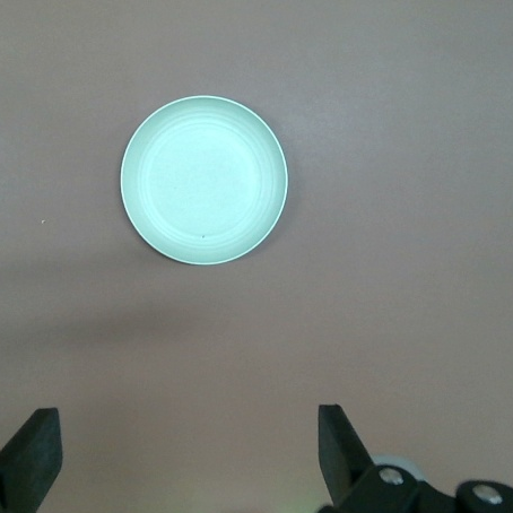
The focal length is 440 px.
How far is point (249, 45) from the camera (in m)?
0.580
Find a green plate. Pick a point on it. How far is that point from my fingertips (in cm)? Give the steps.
Where the fingertips would meet: pixel (189, 414), depth ≈ 16.4 cm
Green plate: pixel (203, 179), depth ≈ 60.5 cm
Forward = object depth − fingertip depth = 60.5 − 16.4 = 44.1 cm
Right of the fingertips ≈ -0.9 cm
Down from the fingertips ≈ -16.4 cm
Total distance = √(forward² + right² + down²) = √(44.1² + (-0.9)² + (-16.4)²) = 47.1 cm
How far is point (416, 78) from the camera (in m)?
0.590
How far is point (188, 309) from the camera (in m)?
0.638
